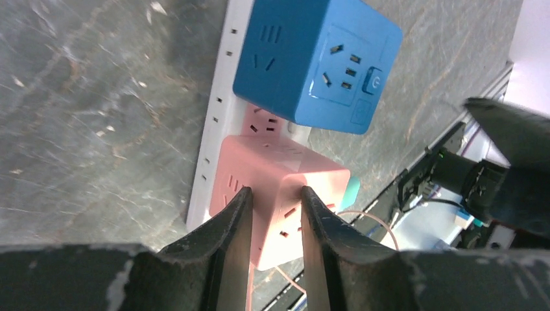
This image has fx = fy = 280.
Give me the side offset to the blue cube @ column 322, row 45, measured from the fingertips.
2 centimeters to the right
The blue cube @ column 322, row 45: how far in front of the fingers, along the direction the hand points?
3 centimeters
